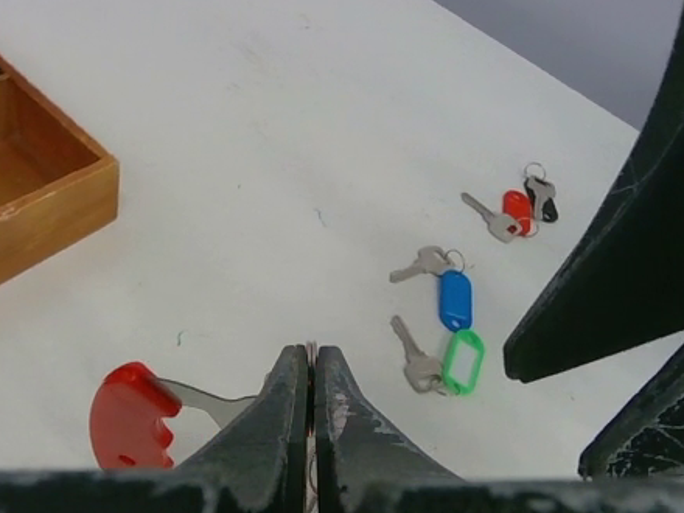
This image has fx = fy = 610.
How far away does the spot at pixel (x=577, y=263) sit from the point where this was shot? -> 164 mm.
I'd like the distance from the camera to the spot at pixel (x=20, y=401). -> 277 mm.
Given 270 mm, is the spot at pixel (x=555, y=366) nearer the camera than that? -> Yes.
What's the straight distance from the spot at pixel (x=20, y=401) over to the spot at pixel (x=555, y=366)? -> 239 mm.
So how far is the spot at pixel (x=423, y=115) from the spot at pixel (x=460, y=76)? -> 90 mm.
